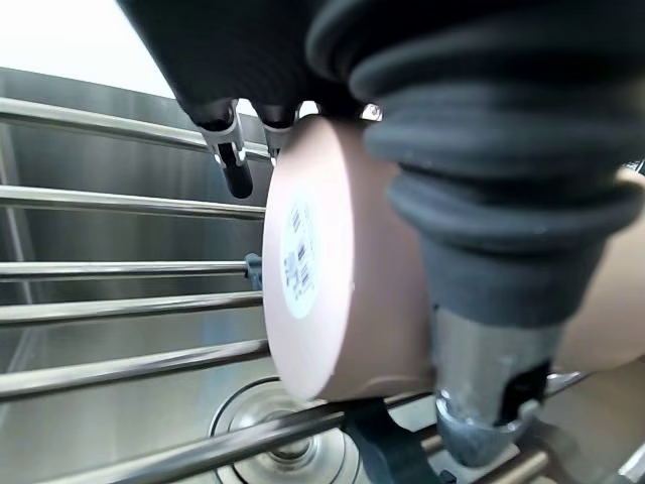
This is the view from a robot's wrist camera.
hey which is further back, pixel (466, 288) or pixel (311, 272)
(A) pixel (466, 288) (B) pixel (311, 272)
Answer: (B) pixel (311, 272)
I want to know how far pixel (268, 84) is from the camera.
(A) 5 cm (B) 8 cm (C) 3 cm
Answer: (B) 8 cm
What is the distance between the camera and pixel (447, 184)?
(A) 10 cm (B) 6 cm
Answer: (B) 6 cm
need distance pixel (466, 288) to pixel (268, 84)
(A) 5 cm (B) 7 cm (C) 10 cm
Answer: (B) 7 cm
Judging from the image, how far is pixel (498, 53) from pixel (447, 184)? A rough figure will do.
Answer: 2 cm.
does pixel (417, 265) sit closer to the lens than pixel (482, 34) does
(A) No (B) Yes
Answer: (A) No
